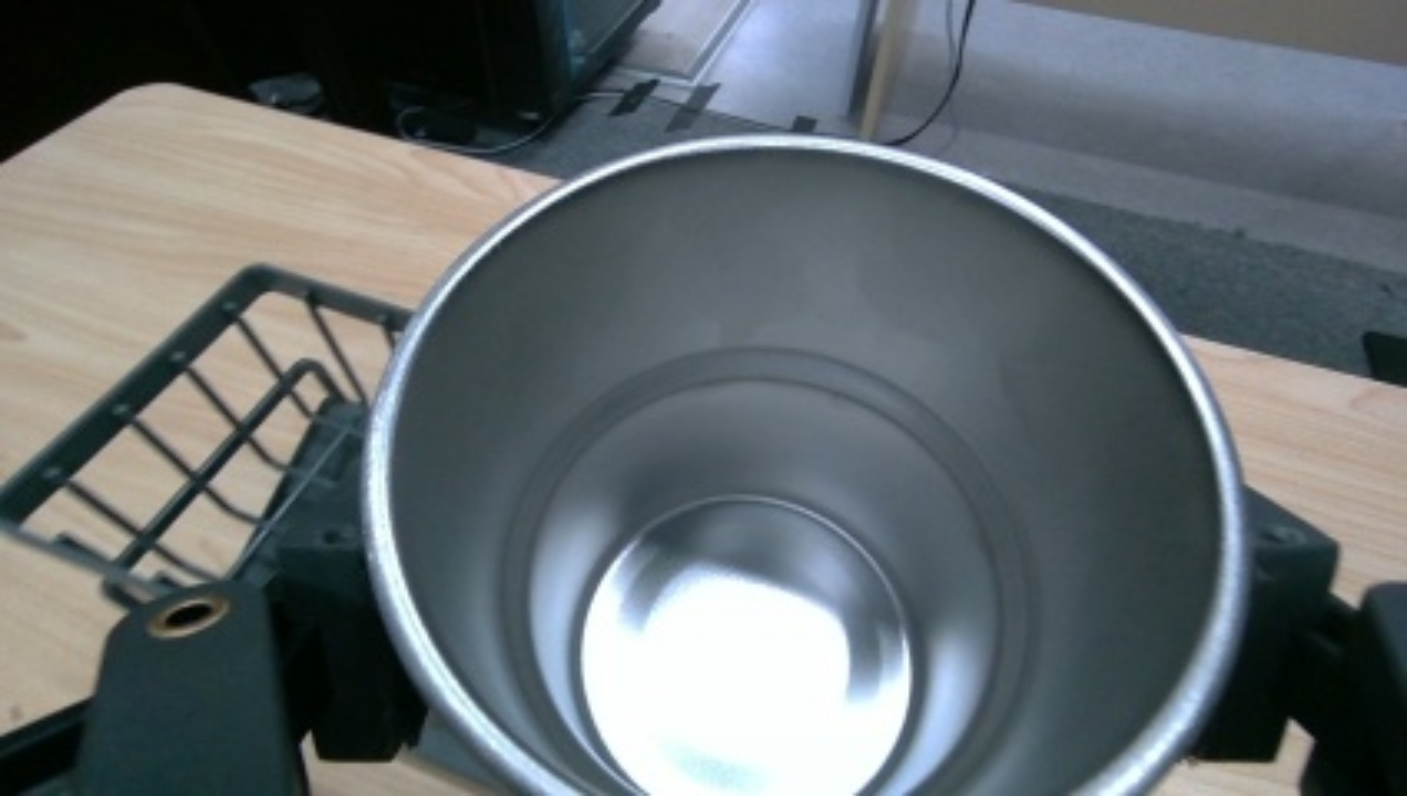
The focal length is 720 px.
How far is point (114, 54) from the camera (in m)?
1.040
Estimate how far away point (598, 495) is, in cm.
10.1
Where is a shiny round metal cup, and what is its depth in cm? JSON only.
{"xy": [808, 545], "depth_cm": 11.6}
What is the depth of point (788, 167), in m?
0.078
